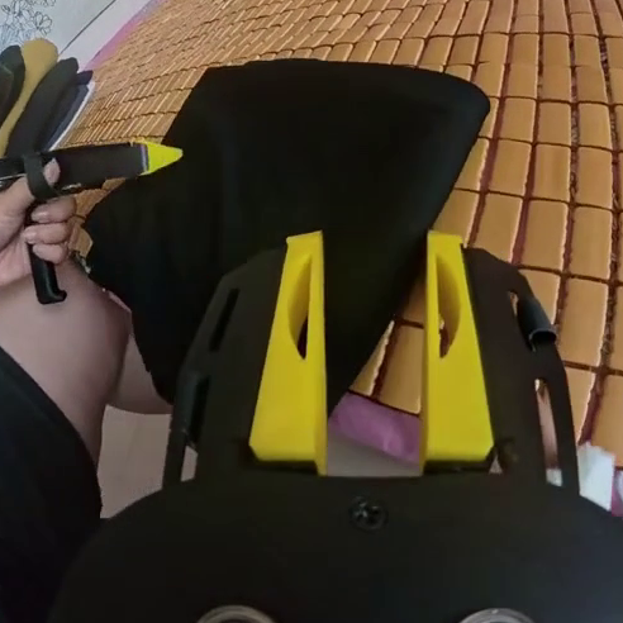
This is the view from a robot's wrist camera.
From where this photo was taken, how far away is pixel (275, 367)?
a) 24.8 inches
b) 3.1 inches
c) 6.3 inches
d) 12.5 inches
Answer: b
From where this photo was taken, how far away is pixel (364, 400)?
a) 1.6 inches
b) 2.8 inches
c) 8.2 inches
d) 4.7 inches
Answer: c
From where this photo was taken, how far away is pixel (560, 137)?
a) 11.0 inches
b) 3.0 inches
c) 7.1 inches
d) 4.7 inches
Answer: c
From where this photo was taken, how far away is pixel (547, 132)?
a) 3.4 inches
b) 15.8 inches
c) 33.8 inches
d) 7.4 inches
Answer: d
From where this photo was taken, how far away is pixel (220, 38)?
a) 11.8 inches
b) 19.4 inches
c) 31.9 inches
Answer: b
From where this photo was taken, how far away is pixel (290, 28)?
a) 8.5 inches
b) 15.7 inches
c) 4.6 inches
d) 29.1 inches
Answer: b
